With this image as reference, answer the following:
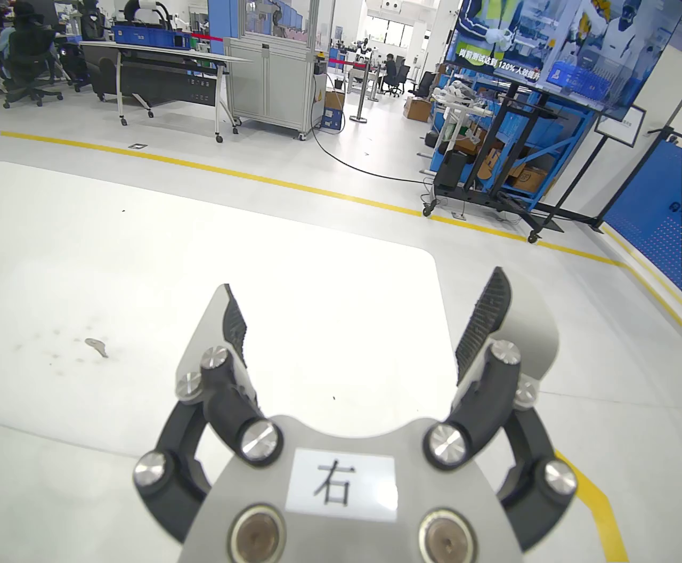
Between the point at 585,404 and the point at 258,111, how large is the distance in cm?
355.0

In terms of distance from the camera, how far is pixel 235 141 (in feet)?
8.439

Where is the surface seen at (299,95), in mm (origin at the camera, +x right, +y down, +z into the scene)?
(-400, -1824, 2675)

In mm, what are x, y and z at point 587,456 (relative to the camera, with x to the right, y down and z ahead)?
(971, 740, 855)

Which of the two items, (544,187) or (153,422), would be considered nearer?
(153,422)

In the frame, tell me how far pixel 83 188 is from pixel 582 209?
3567 mm

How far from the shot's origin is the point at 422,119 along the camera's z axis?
5.239 m

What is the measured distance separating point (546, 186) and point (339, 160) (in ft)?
6.580

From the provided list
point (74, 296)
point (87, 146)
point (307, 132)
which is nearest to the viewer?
point (74, 296)

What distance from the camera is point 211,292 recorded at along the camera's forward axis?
34.9cm

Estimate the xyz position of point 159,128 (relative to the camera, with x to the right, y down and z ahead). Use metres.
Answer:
(-1.858, -1.428, 2.554)

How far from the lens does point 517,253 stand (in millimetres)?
1817

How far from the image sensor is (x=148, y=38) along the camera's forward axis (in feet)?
7.033

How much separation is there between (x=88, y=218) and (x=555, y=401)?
64.49 inches

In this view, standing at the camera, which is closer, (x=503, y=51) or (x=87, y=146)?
(x=503, y=51)

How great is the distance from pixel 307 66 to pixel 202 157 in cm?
140.4

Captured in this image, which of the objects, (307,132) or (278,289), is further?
(307,132)

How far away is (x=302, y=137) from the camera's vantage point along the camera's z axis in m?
2.901

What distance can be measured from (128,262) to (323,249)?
301 millimetres

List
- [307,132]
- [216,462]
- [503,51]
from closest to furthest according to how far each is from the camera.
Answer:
[216,462]
[503,51]
[307,132]

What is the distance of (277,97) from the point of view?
270.8 centimetres

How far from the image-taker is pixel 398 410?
0.278 metres

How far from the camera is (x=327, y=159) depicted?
2586 mm
